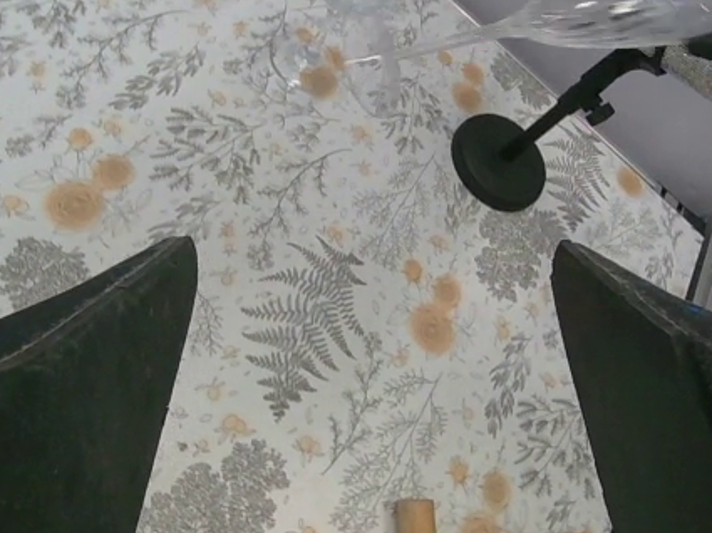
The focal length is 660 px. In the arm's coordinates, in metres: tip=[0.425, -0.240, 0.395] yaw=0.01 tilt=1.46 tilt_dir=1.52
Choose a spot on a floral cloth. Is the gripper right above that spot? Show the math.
Floral cloth: pixel (372, 362)
Spot straight below the gripper: (131, 478)
Error right in the picture: about 0.174 m
Error up in the picture: about 0.101 m
Picture right, in the arm's axes = (cos(yaw), sin(yaw)) = (cos(0.01), sin(0.01)) = (1.000, 0.010)
Picture up, in the arm's axes = (-sin(yaw), cos(yaw)) = (-0.010, 1.000)
Move = error right * picture right + error up * picture up = 0.174 * (1.000, 0.010) + 0.101 * (-0.010, 1.000) = (0.173, 0.103) m
Goal = tip + move = (0.425, -0.240) + (0.173, 0.103) = (0.598, -0.137) m
Distance to move = sqrt(0.173^2 + 0.103^2) = 0.201 m
Lined up (within 0.02 m)? 0.201 >= 0.02, so no
